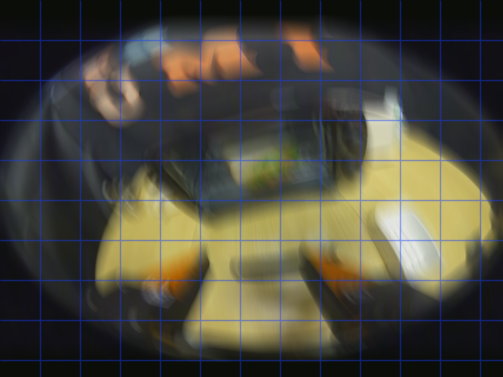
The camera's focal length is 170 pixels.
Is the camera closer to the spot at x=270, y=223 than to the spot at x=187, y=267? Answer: nope
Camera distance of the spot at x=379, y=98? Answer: about 564 mm
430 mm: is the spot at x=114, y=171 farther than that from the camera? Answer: yep
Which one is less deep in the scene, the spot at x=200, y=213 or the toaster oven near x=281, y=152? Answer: the toaster oven near x=281, y=152
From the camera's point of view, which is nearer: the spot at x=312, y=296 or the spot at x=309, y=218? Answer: the spot at x=312, y=296
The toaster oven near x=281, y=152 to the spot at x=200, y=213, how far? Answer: about 210 mm
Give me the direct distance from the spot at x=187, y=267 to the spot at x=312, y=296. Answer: about 181 mm
